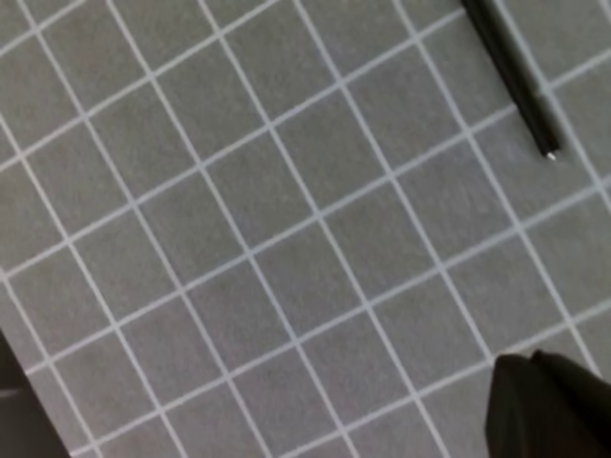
Prompt: Could you estimate how far the pen located at (512, 72) is from the camera (inches)? Roughly is fine. Format: JSON
Response: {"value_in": 10}

Prompt: Kindly provide the distance between the pen located at (512, 72) and point (100, 422). Report lengths in inches. Roughly is fine. Format: JSON
Response: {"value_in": 10}

Prompt: How far away from the viewer does point (142, 188) sit (inches)? Roughly is fine. Format: JSON
Response: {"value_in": 11}

Prompt: What distance is point (145, 106) from the camera at (inches)? Roughly is fine. Format: JSON
Response: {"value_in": 11}

Prompt: Kindly provide the distance between point (362, 306) and point (145, 106). Report lengths in inches. Roughly is fine. Format: JSON
Response: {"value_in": 6}

